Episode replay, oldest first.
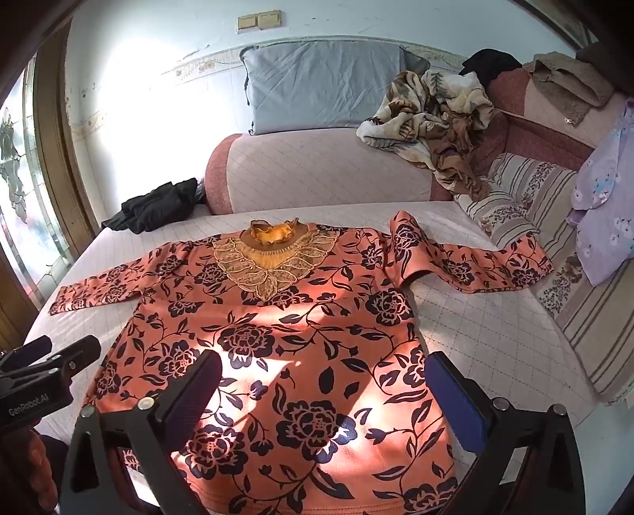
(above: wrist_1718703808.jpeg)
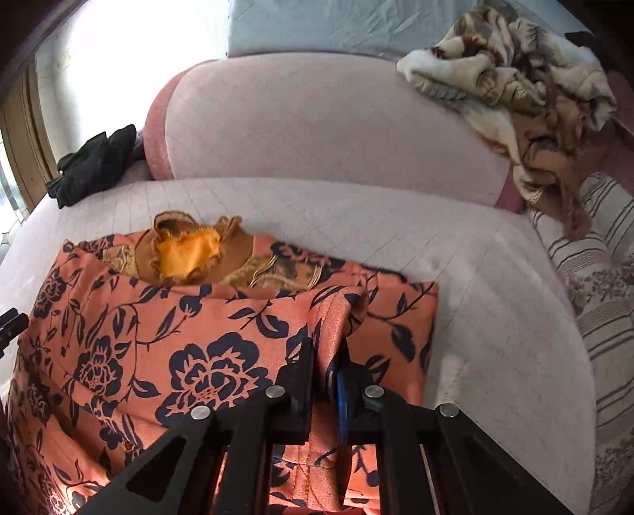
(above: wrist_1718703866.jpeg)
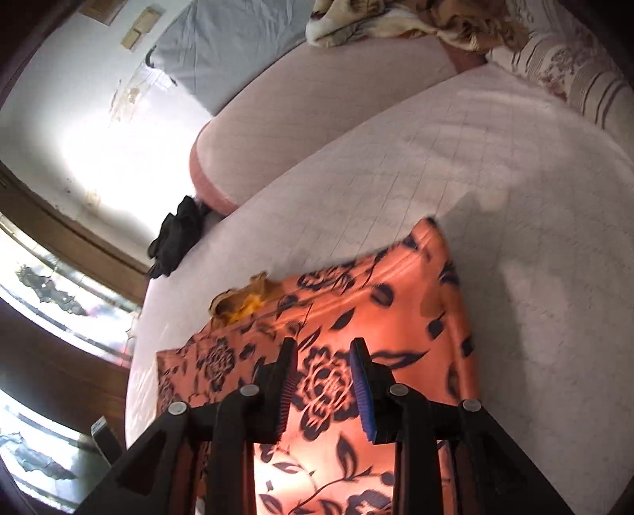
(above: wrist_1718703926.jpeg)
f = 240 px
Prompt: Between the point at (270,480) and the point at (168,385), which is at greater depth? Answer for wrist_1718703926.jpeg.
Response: the point at (168,385)

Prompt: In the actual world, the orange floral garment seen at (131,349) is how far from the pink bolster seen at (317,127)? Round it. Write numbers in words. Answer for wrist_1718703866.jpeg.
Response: thirty-nine centimetres

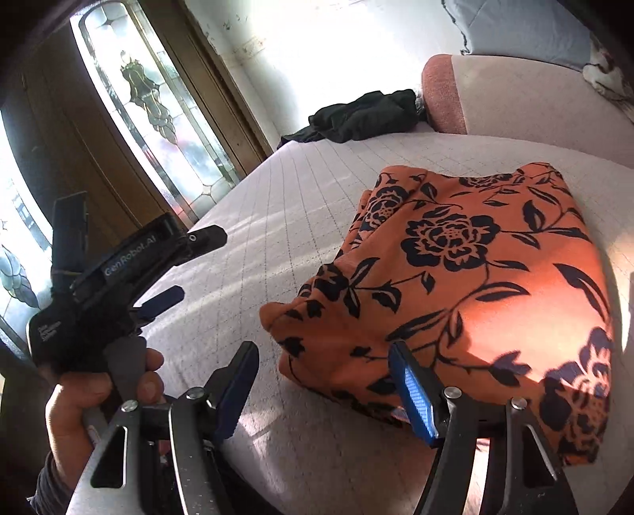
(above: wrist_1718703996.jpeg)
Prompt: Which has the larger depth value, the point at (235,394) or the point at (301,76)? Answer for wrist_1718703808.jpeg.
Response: the point at (301,76)

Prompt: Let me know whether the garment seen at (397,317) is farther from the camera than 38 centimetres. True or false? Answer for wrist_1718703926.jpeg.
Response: false

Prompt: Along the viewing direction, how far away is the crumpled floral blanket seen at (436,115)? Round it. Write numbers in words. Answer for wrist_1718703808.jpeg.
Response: sixty-three centimetres

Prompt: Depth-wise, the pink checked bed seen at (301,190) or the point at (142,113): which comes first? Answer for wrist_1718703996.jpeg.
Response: the pink checked bed seen at (301,190)

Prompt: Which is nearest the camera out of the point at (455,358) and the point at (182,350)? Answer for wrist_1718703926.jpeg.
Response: the point at (455,358)

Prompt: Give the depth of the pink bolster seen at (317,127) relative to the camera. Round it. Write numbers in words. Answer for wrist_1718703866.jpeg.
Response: thirty-four centimetres

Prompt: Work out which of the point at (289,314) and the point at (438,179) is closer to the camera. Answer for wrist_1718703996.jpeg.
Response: the point at (289,314)

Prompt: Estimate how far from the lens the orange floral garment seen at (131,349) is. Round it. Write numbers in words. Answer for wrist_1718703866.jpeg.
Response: fourteen centimetres

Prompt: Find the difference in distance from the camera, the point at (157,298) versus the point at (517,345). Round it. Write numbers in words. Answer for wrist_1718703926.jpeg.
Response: fifty-six centimetres

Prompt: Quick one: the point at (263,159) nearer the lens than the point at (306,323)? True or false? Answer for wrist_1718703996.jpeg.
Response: false

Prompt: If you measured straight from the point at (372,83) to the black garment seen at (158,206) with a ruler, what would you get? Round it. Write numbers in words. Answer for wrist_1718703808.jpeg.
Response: eighty-three centimetres

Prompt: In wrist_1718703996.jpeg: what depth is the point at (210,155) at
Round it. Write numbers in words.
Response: ninety-two centimetres

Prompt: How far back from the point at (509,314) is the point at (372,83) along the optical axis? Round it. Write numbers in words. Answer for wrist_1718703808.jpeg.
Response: thirty-six centimetres

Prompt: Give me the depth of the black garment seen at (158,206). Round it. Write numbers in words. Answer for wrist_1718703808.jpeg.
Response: sixty centimetres

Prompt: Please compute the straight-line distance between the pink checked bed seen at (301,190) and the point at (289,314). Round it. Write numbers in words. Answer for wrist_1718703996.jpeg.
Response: thirty-five centimetres

